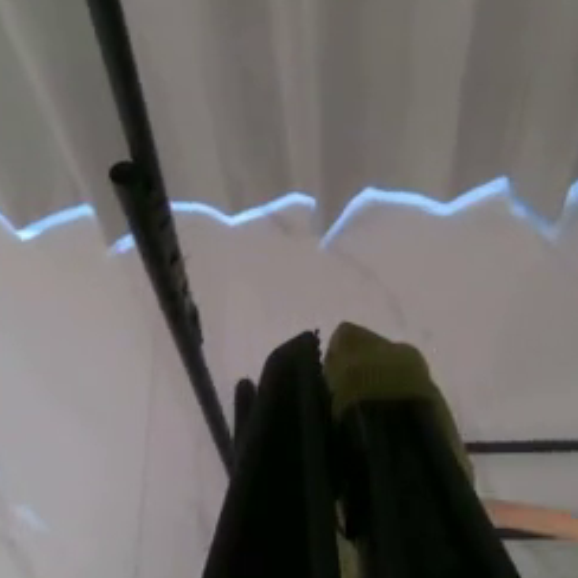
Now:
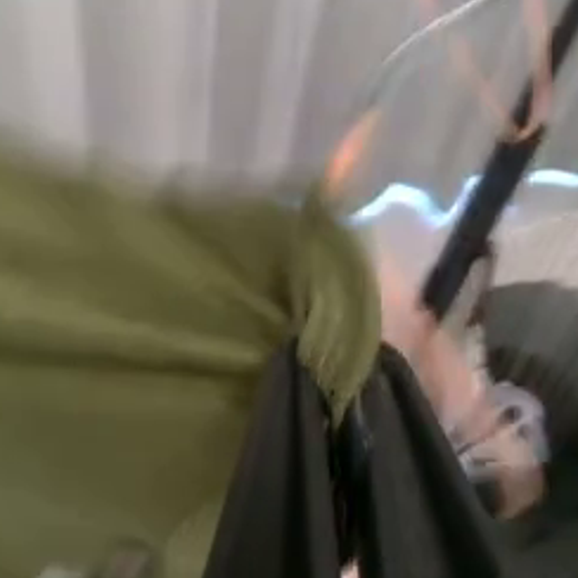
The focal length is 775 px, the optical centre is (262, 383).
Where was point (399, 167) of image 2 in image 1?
out of view
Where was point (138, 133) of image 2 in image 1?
[516, 93]
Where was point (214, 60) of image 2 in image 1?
out of view
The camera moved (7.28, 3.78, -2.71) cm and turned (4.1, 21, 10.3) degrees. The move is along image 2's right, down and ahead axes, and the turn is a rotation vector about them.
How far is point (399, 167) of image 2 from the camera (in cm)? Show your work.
Same point in image 1: out of view, so can't triangulate
Depth by eye: about 166.1 cm
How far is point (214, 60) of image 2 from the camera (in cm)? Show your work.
Same point in image 1: out of view, so can't triangulate
Depth by eye: about 125.0 cm
